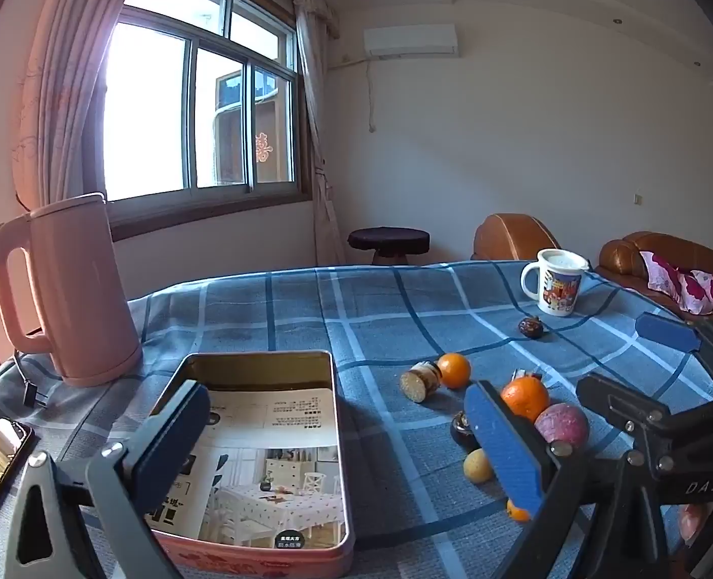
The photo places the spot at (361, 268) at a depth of 20.2 inches.
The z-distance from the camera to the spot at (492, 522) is 5.9 inches.
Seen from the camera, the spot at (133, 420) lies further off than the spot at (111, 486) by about 7.2 inches.
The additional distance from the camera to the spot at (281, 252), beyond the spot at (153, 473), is 79.4 inches.
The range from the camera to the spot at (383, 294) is 18.8 inches.
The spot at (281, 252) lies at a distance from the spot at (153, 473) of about 82.3 inches.
